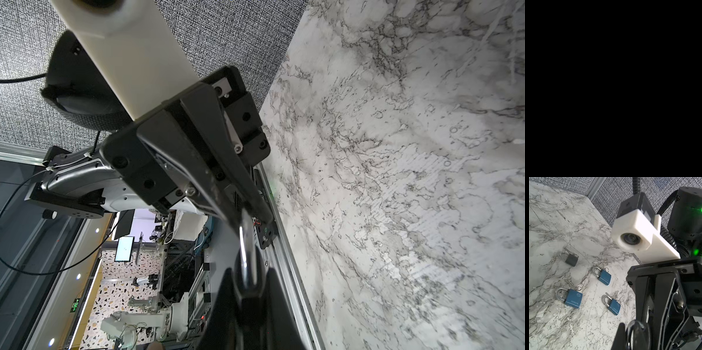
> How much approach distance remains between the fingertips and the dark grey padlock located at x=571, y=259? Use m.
0.261 metres
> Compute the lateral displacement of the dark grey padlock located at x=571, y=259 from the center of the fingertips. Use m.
0.164 metres left
